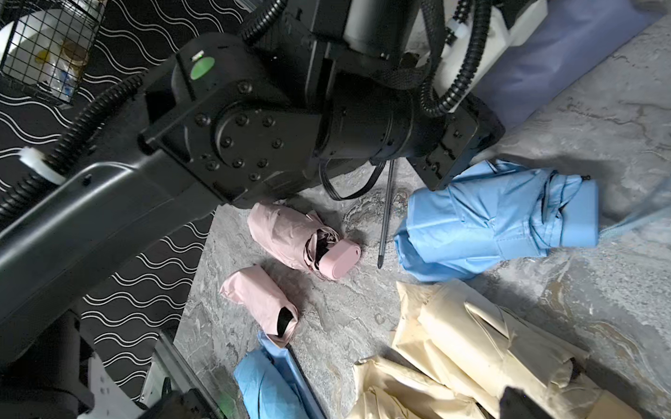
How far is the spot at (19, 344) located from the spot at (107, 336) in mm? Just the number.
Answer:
574
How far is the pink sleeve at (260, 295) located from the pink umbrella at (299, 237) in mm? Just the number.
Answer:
103
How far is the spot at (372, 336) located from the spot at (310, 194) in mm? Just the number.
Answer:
229
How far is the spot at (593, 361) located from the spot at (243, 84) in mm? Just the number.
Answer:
307
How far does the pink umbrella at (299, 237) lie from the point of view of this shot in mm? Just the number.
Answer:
410
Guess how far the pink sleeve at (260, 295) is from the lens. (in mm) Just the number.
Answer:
442
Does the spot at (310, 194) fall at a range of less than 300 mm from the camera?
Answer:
No.
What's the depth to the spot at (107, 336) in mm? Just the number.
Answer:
657
